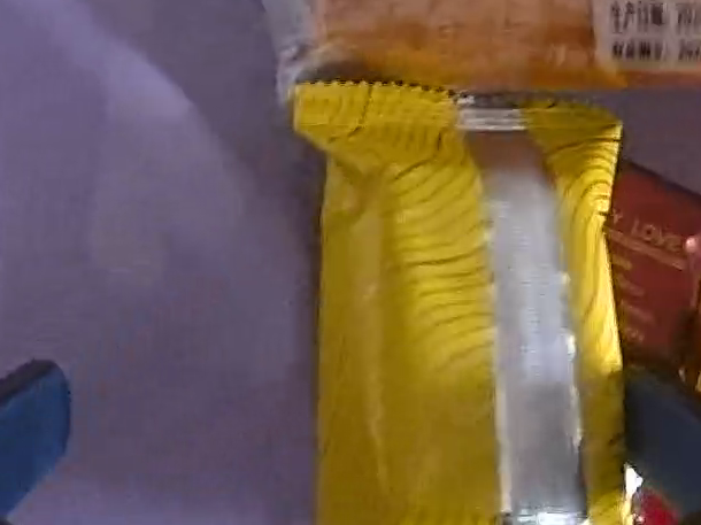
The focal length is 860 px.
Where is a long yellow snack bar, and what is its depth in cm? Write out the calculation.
Pixel: (472, 356)
Opposite edges: (319, 353), (618, 347)
Size in pixels = √((618 − 319)² + (353 − 347)²) = 299 px
Physical size ≈ 5.0 cm
Depth = focal length × physical size / size in pixels = 860 × 5.0 / 299 = 14.4 cm
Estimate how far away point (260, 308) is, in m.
0.17
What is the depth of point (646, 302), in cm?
17.2
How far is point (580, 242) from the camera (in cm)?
14.3
